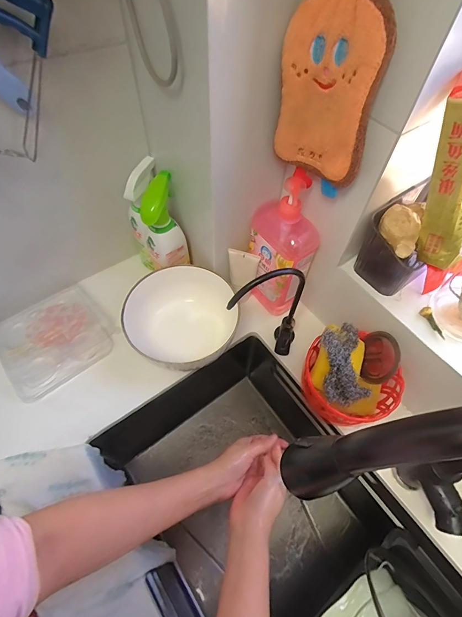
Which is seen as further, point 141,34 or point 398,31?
point 141,34

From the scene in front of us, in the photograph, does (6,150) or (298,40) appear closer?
(298,40)

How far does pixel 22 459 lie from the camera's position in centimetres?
51.7

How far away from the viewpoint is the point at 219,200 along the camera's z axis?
0.48 metres

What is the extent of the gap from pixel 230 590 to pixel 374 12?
0.60 m

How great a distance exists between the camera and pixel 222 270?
0.60 meters

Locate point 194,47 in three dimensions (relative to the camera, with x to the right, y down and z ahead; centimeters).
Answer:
(-4.3, -31.2, 37.5)

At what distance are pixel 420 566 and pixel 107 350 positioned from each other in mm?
631

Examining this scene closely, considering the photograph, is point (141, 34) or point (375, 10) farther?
point (141, 34)

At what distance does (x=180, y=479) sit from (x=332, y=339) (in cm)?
28.7

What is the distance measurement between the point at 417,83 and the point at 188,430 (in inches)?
28.53

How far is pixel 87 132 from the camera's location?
51.9 cm

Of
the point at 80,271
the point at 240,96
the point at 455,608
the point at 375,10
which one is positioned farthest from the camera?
the point at 80,271

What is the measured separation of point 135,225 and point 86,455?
1.315 feet

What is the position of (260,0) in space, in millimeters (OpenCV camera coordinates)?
(29, -304, 306)

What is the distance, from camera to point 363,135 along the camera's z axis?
1.190 ft

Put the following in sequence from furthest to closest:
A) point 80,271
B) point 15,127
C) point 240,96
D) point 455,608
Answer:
point 80,271 > point 455,608 > point 15,127 > point 240,96

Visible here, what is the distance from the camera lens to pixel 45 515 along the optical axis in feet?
1.16

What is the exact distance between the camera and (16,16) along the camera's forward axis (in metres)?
0.36

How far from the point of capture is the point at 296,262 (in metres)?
0.52

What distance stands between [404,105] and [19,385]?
2.229 feet

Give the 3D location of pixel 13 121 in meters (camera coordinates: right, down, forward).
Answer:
(-0.281, -0.244, 0.421)

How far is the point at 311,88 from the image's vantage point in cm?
36.2
